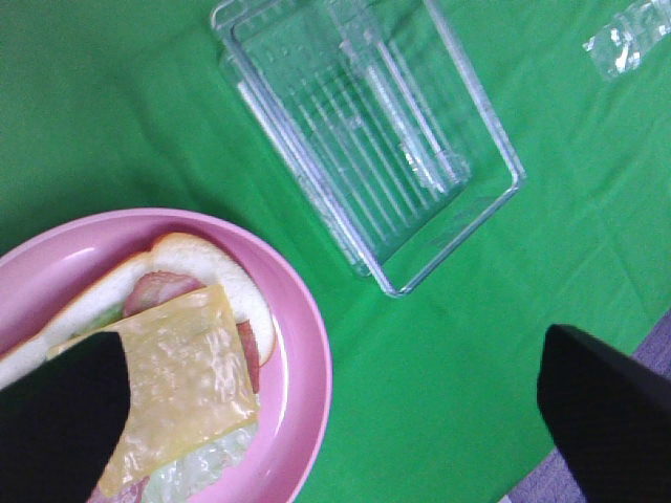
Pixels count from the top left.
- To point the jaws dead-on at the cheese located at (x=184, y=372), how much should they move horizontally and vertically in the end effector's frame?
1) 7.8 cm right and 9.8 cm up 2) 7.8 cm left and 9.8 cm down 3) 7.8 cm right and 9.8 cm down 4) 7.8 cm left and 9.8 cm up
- 2
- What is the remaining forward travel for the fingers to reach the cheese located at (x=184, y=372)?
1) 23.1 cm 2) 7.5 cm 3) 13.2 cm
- 3
